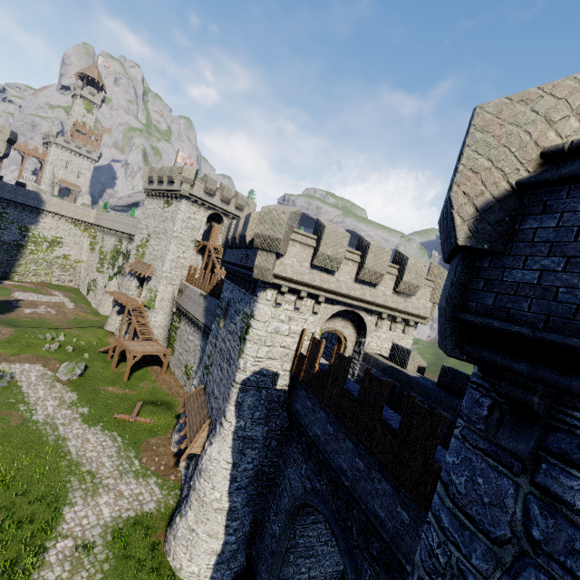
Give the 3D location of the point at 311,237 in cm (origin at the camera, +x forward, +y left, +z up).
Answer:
(1330, -98, 239)

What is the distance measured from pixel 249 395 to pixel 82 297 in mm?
53383

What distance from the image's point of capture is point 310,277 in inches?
531

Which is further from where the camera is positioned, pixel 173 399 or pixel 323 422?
pixel 173 399

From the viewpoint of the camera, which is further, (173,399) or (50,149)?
(50,149)

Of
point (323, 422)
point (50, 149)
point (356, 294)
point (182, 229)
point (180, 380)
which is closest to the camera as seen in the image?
point (323, 422)

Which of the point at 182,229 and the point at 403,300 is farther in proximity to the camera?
the point at 182,229

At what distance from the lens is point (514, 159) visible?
3457mm

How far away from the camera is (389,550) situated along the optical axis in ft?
24.9

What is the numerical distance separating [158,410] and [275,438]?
15.5m

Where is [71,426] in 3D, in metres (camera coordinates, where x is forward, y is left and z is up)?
(20.67, 15.60, -9.72)

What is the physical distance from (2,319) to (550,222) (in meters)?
48.1

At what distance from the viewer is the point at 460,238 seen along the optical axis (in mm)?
3600

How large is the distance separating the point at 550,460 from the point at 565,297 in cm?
170

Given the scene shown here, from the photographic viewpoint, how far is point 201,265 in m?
35.3

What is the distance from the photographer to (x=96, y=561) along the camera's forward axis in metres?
12.8

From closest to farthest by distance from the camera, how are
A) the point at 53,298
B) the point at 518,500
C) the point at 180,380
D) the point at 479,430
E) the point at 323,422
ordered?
the point at 518,500
the point at 479,430
the point at 323,422
the point at 180,380
the point at 53,298

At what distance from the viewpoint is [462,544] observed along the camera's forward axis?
353cm

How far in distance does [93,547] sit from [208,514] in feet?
18.2

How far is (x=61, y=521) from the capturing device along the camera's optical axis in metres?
14.1

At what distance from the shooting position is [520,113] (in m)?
3.47

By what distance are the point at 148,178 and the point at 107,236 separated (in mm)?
21523

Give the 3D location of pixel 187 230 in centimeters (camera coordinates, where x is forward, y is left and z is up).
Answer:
(3519, 1248, 720)
